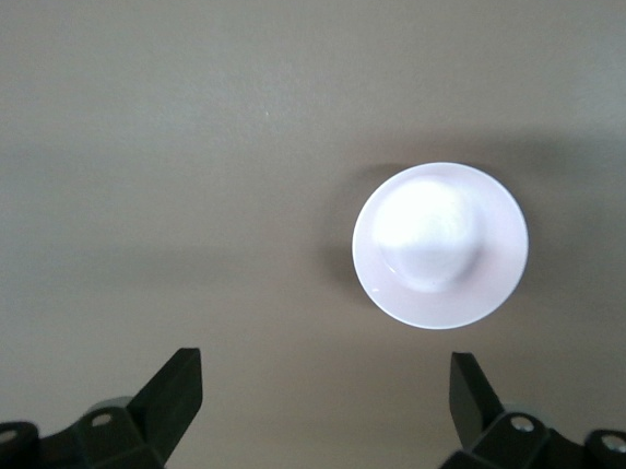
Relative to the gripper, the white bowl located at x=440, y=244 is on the right.
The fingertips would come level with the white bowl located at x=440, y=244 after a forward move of 165 millimetres.
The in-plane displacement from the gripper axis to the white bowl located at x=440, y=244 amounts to 77 millimetres right and 26 millimetres up.
